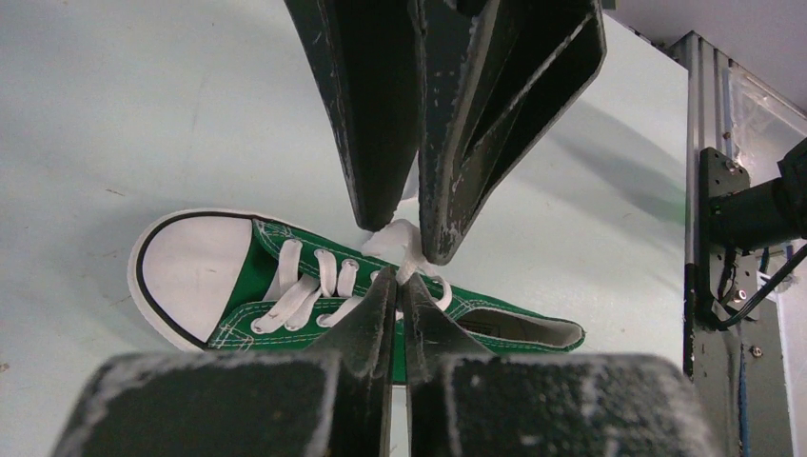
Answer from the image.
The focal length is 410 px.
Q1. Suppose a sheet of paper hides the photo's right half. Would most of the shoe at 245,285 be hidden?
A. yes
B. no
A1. B

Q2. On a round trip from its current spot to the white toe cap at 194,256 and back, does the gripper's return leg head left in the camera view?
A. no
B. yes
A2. A

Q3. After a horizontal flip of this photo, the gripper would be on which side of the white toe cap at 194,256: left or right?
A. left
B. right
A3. A

